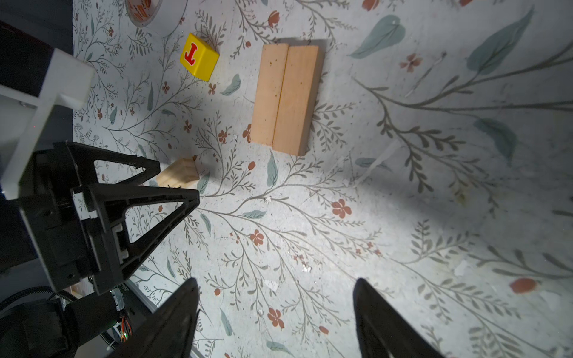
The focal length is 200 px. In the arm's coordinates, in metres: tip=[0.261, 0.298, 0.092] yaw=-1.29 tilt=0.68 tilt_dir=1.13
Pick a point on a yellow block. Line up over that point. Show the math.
Yellow block: at (200, 57)
Where the gripper would land: (325, 236)
Offset right in the image ≈ -0.116 m
Offset up in the image ≈ 0.153 m
Image right, in the arm's axes = (cos(yaw), sin(yaw)) = (cos(-1.29), sin(-1.29)) = (0.277, -0.961)
Image up, in the arm's axes = (-sin(yaw), cos(yaw)) = (0.961, 0.277)
Move = offset right · image right + offset up · image up = -0.116 · (0.277, -0.961) + 0.153 · (0.961, 0.277) = (0.115, 0.154) m
New position = tip + move = (0.261, 0.298) + (0.115, 0.154) = (0.376, 0.452) m
Distance to move = √(0.115² + 0.154²) = 0.192 m
Lined up already (within 0.02 m)? 0.192 ≥ 0.02, so no
